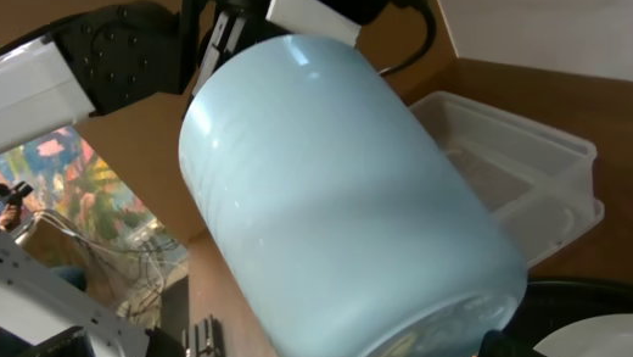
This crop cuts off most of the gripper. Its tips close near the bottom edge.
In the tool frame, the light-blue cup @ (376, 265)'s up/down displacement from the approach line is 1 inch up.
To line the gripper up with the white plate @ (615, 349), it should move 11 inches right and 7 inches down.
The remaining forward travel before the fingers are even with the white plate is 7 inches.
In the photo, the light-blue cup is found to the right of the gripper.
